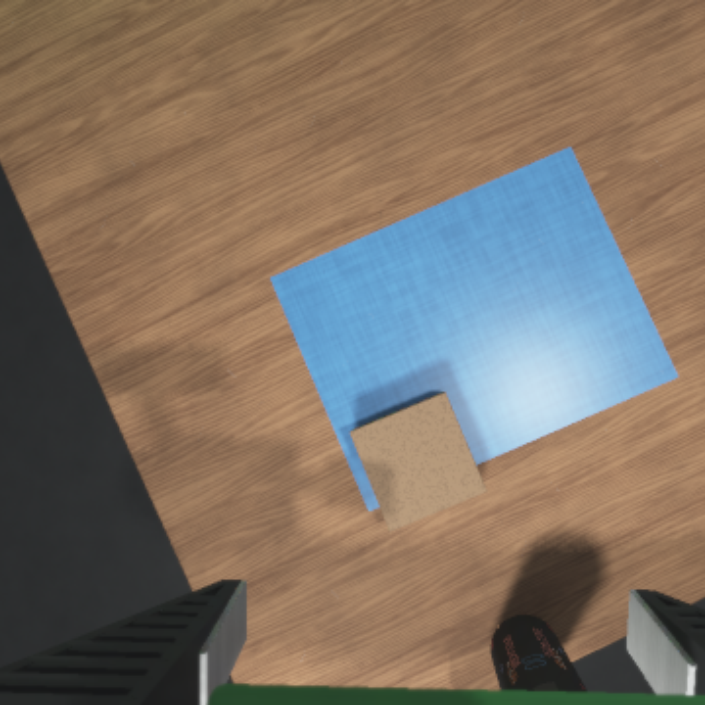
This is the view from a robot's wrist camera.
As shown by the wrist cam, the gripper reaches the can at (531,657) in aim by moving down.
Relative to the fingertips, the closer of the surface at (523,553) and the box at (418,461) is the box at (418,461).
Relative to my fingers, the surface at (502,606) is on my right.
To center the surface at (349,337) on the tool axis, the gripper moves 51 millimeters to the left and 46 millimeters up.
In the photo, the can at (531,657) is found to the right of the gripper.
